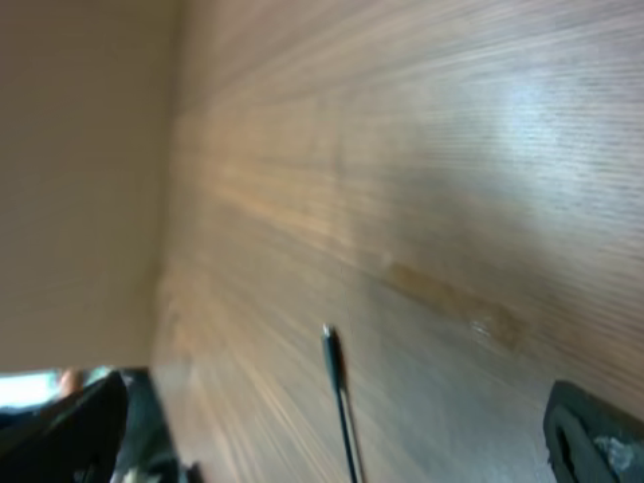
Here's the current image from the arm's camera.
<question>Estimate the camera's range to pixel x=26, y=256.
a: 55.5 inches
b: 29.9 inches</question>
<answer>b</answer>
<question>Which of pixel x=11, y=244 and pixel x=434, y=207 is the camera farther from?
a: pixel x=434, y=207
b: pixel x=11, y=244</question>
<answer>b</answer>
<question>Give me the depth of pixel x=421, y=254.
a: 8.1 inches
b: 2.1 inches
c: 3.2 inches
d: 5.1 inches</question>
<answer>a</answer>
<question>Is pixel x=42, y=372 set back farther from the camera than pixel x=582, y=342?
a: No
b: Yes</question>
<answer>b</answer>
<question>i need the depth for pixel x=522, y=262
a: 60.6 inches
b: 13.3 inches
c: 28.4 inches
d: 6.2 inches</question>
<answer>d</answer>
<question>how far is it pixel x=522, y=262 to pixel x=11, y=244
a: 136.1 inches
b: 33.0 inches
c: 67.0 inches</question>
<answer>b</answer>
